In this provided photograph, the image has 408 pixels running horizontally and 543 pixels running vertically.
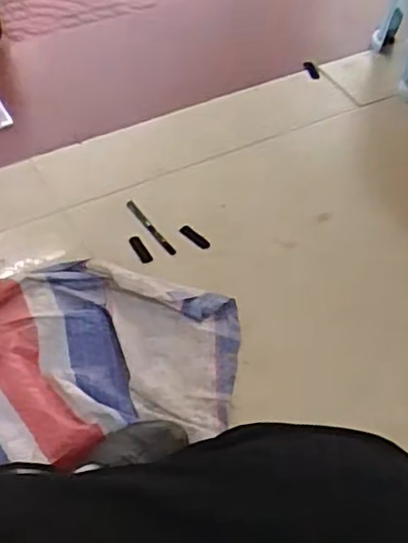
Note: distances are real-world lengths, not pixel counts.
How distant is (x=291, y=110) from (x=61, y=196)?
46.7cm

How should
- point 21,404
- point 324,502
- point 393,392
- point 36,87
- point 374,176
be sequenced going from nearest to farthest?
point 324,502 → point 21,404 → point 393,392 → point 374,176 → point 36,87

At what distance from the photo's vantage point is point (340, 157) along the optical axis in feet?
3.710

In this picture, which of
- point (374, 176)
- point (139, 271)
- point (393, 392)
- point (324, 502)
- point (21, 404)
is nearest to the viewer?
point (324, 502)

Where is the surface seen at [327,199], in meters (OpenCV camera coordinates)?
(0.202, -0.116, 1.049)

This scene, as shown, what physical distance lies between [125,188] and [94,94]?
2.327ft

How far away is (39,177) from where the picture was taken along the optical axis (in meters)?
1.057

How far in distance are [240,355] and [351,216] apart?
12.85 inches

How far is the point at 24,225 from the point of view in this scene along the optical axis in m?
0.980

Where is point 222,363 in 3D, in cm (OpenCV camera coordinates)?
(2.5, 12.4, 83.5)

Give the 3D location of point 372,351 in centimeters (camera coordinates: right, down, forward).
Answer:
(23.5, 11.2, 86.4)

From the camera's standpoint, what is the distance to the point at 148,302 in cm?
87.4

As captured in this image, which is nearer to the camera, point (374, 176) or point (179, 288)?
point (179, 288)

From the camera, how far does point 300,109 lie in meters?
1.219

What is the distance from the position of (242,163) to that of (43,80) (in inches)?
26.46

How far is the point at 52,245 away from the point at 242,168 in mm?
350

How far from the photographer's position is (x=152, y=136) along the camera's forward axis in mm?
1136

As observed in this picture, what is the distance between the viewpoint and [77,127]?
5.730 ft

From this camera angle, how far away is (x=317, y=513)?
0.944 feet

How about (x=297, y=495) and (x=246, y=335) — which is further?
(x=246, y=335)

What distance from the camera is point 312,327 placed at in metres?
0.876

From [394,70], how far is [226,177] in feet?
1.637

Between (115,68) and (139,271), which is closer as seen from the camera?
(139,271)
